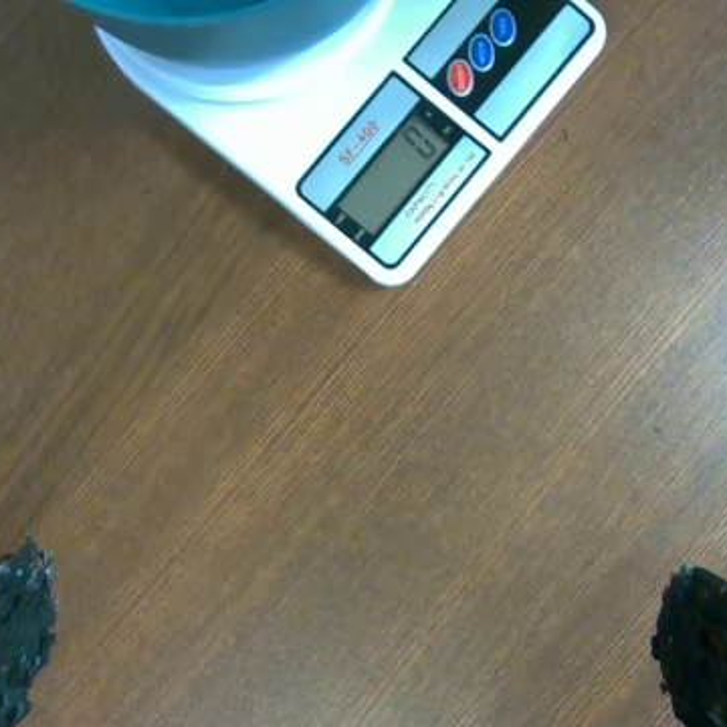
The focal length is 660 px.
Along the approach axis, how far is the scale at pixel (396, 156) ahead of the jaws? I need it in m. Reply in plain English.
The approach depth from the fingertips to the scale at pixel (396, 156) is about 0.223 m.
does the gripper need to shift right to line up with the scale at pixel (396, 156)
Yes.
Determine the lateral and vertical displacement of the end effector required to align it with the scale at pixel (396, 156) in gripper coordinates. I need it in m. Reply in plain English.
Aligning the claw with the scale at pixel (396, 156) in gripper coordinates takes 0.013 m to the right and 0.028 m up.
